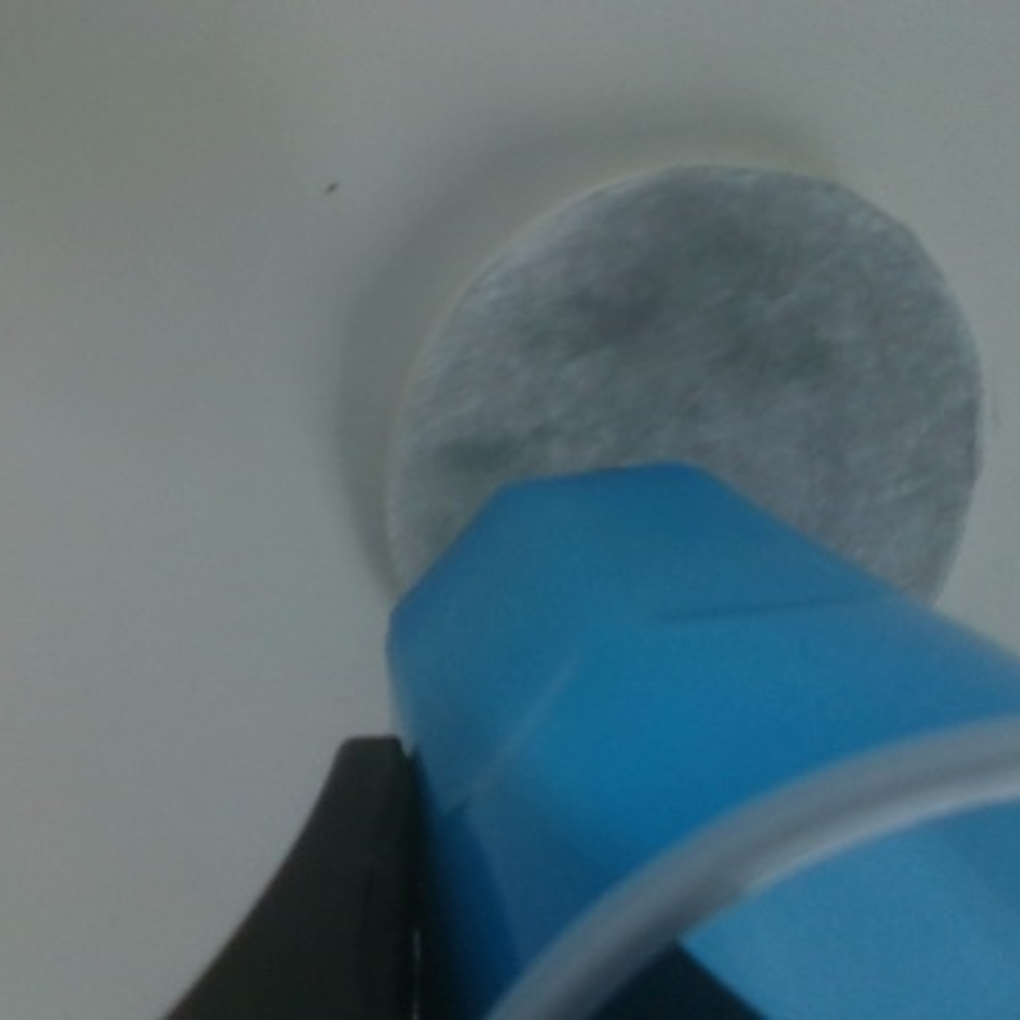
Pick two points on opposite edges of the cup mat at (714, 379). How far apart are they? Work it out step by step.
True span ≈ 8.5 cm
Edges: (414, 373), (981, 385)
Span in the image = √((981 − 414)² + (385 − 373)²) = 567 px
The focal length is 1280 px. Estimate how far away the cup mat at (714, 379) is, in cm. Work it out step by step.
Distance from the camera = focal length × true span ÷ span in the image = 1280 × 8.5 ÷ 567 = 19.2 cm
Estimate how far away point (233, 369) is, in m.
0.184
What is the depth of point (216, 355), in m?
0.183
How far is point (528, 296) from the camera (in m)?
0.182
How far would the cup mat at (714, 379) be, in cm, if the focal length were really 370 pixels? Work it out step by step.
Distance from the camera = focal length × true span ÷ span in the image = 370 × 8.5 ÷ 567 = 5.5 cm
